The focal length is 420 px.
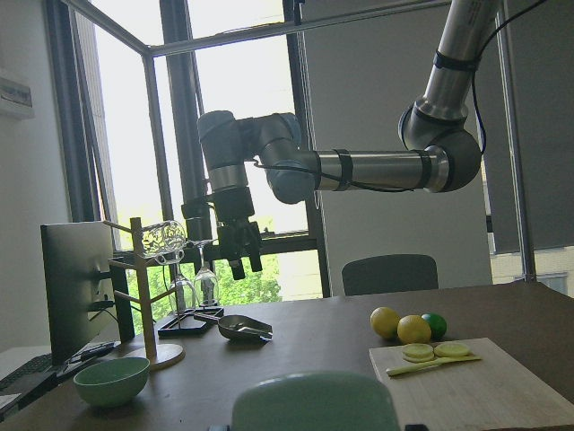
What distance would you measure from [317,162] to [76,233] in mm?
719

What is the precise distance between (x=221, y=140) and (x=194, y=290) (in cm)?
71.2

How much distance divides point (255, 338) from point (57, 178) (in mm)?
2392

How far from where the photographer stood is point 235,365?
0.890 m

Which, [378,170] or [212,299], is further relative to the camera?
[212,299]

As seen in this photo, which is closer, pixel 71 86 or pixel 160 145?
pixel 160 145

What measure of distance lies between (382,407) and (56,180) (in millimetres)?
3106

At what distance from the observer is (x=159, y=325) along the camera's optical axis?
1275 mm

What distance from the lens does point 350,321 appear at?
1.108 meters

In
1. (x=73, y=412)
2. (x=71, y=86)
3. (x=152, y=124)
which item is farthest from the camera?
(x=71, y=86)

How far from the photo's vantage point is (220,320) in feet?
3.559

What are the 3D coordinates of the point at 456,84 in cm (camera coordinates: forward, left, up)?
(79.3, -32.1, 25.3)

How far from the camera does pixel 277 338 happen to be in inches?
40.57

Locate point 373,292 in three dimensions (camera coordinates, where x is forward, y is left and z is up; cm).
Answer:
(193.2, -39.9, -34.4)

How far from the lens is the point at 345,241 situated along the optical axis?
249.4 centimetres

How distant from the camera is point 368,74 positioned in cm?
237.3

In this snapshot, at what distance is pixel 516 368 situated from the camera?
2.226ft

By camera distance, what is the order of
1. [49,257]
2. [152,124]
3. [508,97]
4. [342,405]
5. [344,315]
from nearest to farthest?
1. [342,405]
2. [49,257]
3. [344,315]
4. [508,97]
5. [152,124]

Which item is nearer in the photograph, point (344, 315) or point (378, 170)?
point (378, 170)

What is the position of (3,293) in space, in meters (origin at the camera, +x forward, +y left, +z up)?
(2.264, 1.550, -0.410)

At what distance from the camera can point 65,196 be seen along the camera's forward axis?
9.482ft

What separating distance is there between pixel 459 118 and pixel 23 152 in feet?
8.468

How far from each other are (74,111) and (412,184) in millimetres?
2870
